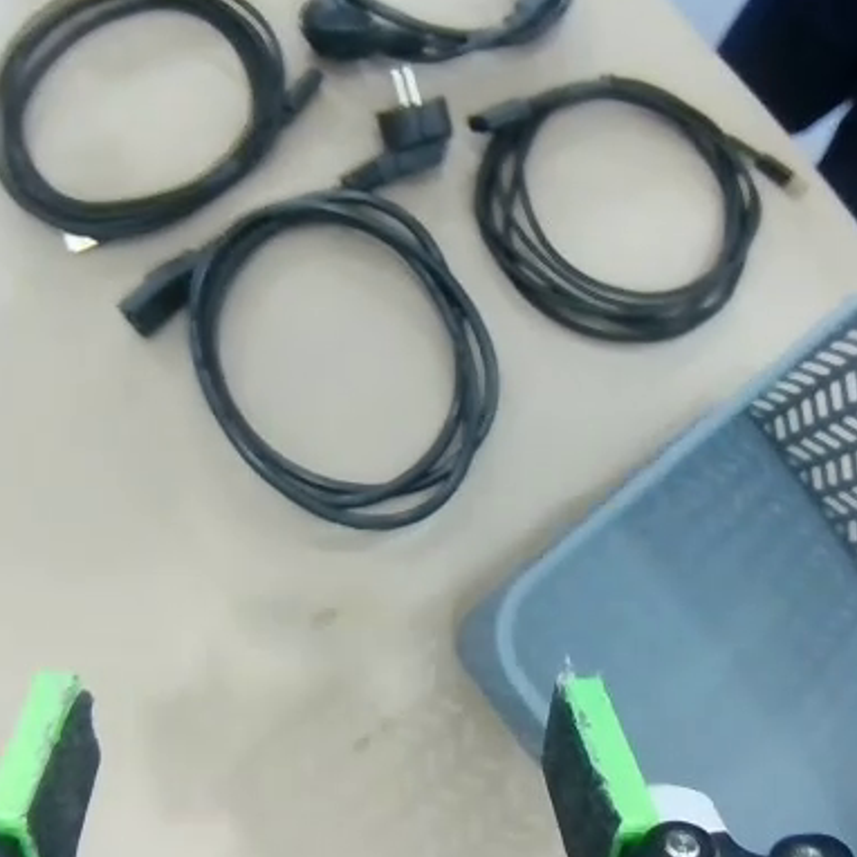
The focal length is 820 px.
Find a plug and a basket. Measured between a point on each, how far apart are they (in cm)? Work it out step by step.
Plug: pixel (416, 131), depth ≈ 38.5 cm
Basket: pixel (815, 606), depth ≈ 40.3 cm
Gap across the image ≈ 32.2 cm
Depth gap = 40.3 − 38.5 = 1.8 cm
Total distance = √(gap across the image² + depth gap²) = √(32.2² + 1.8²) = 32.3 cm
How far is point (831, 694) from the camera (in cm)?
39.5
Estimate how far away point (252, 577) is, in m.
0.359
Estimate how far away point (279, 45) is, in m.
0.404
